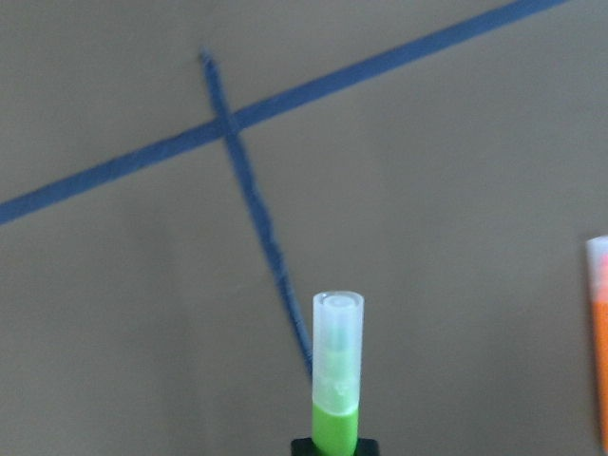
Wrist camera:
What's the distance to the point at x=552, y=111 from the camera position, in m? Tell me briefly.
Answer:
Relative to the camera, the point at x=552, y=111 sits at a depth of 0.260 meters.
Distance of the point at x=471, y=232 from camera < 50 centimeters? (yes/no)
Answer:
yes
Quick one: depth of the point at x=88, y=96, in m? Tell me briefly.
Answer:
Along the camera's viewing axis, the point at x=88, y=96 is 0.241 meters out.
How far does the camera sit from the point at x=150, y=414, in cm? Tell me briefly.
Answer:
The distance from the camera to the point at x=150, y=414 is 24.7 centimeters.
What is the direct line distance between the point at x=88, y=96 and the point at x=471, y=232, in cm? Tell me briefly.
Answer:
A string stretched from the point at x=88, y=96 to the point at x=471, y=232 would measure 22.9 centimeters.
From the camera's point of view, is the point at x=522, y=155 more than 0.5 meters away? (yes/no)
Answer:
no
